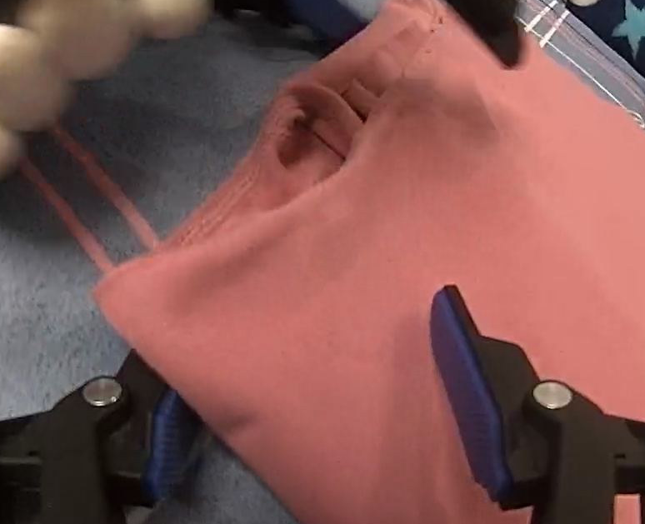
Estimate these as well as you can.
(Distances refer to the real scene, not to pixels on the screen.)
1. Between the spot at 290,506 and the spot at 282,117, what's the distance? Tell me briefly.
10.0 centimeters or so.
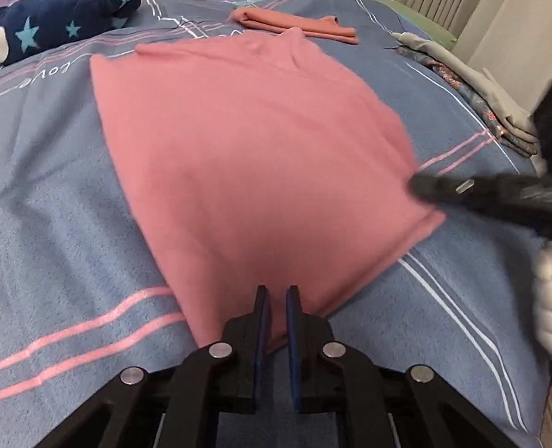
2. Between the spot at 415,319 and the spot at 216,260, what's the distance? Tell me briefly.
10.6 centimeters or so.
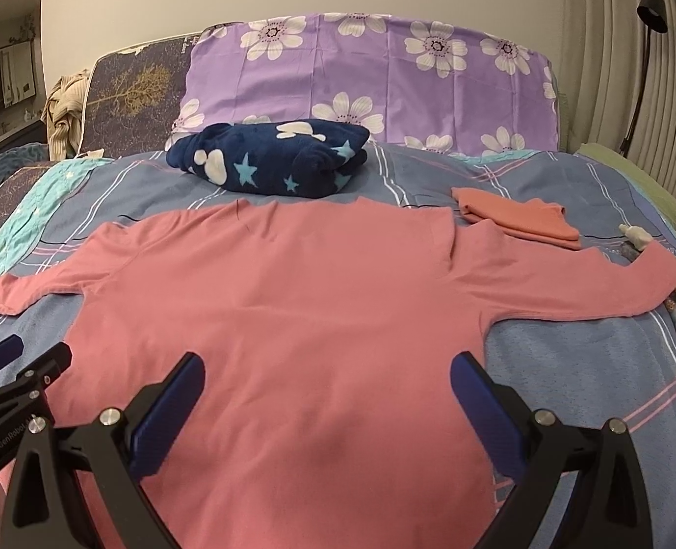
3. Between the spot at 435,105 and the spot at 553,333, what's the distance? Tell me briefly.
89.1 centimeters or so.
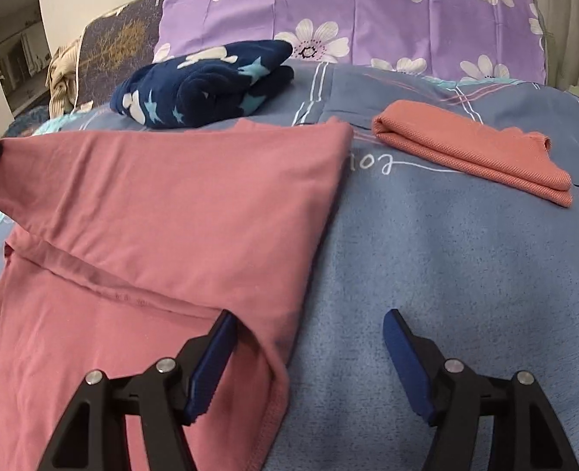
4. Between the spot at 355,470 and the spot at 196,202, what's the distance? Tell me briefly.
17.3 centimeters or so.
